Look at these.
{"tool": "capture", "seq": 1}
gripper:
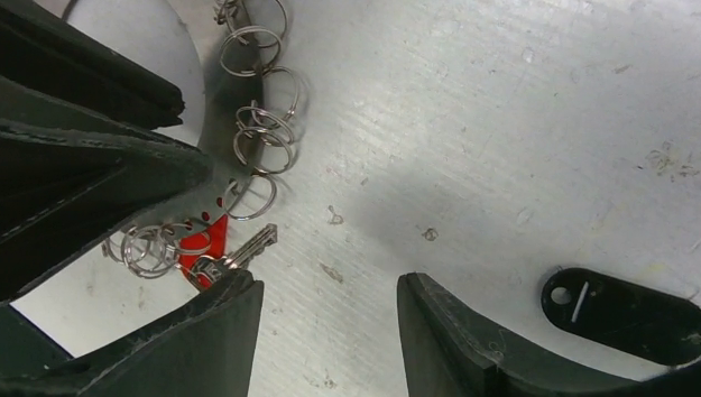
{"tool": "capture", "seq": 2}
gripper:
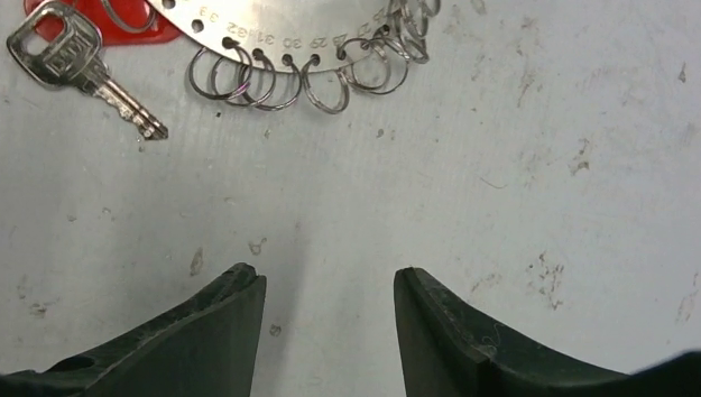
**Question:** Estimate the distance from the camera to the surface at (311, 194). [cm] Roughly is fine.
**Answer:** Estimated at 20 cm.

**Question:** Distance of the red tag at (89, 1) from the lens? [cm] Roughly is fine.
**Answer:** Depth: 15 cm.

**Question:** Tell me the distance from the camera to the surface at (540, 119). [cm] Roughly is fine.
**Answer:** Somewhere near 25 cm.

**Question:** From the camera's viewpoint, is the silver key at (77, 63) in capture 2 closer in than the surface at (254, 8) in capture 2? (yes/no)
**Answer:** yes

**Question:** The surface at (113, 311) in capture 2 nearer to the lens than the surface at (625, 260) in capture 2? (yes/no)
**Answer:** yes

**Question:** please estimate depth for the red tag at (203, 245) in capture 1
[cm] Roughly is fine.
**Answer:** I'd say 22 cm.

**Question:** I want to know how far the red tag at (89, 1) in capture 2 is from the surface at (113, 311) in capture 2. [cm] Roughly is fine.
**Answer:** I get 10 cm.

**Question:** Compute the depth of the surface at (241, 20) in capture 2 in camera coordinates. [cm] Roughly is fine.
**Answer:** Roughly 18 cm.

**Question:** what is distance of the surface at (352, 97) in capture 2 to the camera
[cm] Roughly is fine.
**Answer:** Approximately 20 cm.

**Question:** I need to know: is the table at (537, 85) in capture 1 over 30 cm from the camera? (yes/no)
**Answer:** no

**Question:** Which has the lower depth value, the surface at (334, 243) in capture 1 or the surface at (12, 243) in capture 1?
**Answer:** Pretty sure it's the surface at (12, 243) in capture 1.

